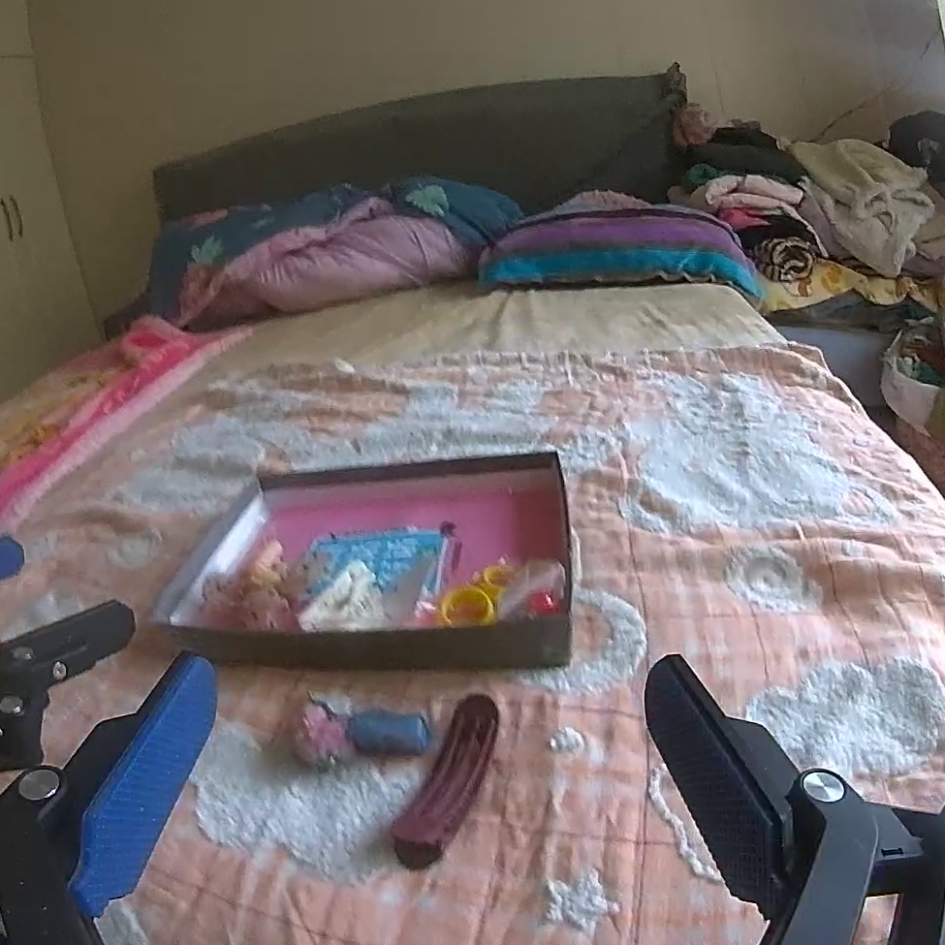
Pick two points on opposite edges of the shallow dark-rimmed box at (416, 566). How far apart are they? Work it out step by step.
Physical size ≈ 32.2 cm
Edges: (169, 582), (571, 557)
Size in pixels = √((571 - 169)² + (582 - 557)²) = 403 px
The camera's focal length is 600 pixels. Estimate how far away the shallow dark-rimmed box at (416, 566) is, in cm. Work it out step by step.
Depth = focal length · physical size / size in pixels = 600 · 32.2 / 403 = 47.9 cm
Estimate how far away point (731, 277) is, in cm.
113.8
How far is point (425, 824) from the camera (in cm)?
27.3
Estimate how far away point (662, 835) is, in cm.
25.0
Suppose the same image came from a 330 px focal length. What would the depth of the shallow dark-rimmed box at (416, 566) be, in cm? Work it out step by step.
Depth = focal length · physical size / size in pixels = 330 · 32.2 / 403 = 26.4 cm
